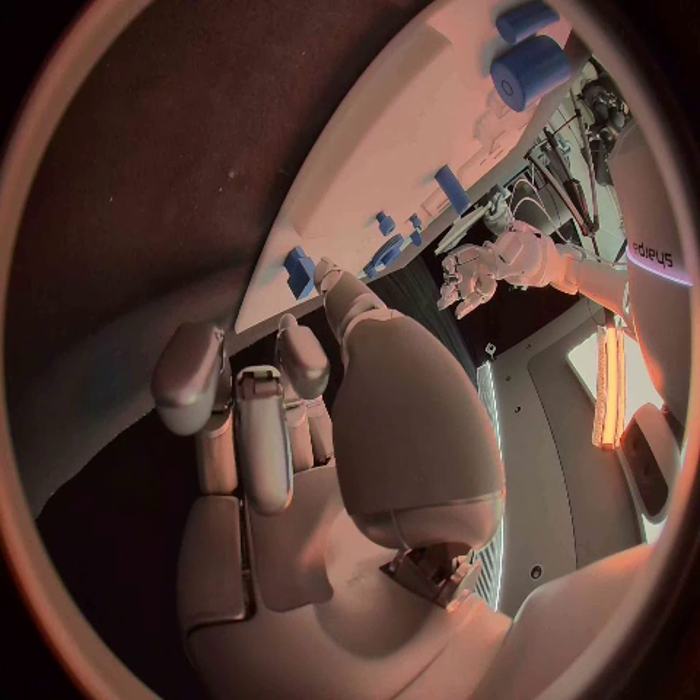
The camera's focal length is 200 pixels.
Question: I'd like to know which is nearer the camera: the point at (225, 279) or the point at (324, 201).
Answer: point at (324, 201)

Question: how much behind the point at (410, 225) is the point at (521, 369)
I need it in cm. Number only.
Answer: 152.7

Question: How far away from the viewer does the point at (264, 273) sit in cm? Number only.
Answer: 12.9

Question: Tell me the distance from the viewpoint to the point at (360, 232). I need it in cm. Number only.
Answer: 15.0

Question: Estimate how far from the lens the point at (397, 181) is. I need it in cm. Number only.
Answer: 11.3

Question: If you stretched a string from the point at (397, 181) straight to the point at (360, 232), how long would it be in cm? Number only.
Answer: 4.6

Question: For the log: distance between the point at (225, 279) and the point at (324, 201) in cm? Number only.
Answer: 7.4

